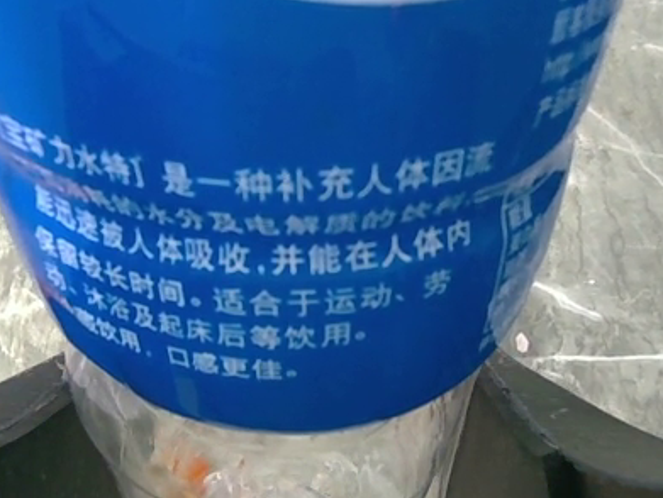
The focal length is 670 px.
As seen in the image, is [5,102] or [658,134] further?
[658,134]

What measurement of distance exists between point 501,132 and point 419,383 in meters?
0.025

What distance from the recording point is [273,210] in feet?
0.158

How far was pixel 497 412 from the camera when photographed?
0.093 metres

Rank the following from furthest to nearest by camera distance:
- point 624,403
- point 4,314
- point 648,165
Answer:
point 4,314 → point 648,165 → point 624,403

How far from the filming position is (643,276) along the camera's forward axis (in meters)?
0.268

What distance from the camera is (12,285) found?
413 mm

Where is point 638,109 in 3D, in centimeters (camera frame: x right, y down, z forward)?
(13.7, -6.2, 29.5)

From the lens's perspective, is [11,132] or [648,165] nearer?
[11,132]

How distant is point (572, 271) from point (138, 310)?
9.94 inches

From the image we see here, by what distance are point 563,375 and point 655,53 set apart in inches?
6.11

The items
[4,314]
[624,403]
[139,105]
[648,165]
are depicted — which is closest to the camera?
[139,105]

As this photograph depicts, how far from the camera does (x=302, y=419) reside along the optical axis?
60 millimetres

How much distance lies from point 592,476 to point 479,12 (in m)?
0.046

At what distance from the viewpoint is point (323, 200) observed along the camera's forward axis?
1.89 inches

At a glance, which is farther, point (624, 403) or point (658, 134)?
point (658, 134)

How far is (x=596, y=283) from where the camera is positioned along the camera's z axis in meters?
0.274

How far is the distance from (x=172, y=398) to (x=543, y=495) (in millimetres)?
43

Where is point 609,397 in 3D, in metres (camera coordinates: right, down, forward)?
(0.107, 0.057, 0.256)

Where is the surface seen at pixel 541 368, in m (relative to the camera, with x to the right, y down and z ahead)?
(0.085, 0.048, 0.269)

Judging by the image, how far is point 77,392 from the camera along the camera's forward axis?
0.309 ft

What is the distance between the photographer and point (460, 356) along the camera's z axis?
0.063 m
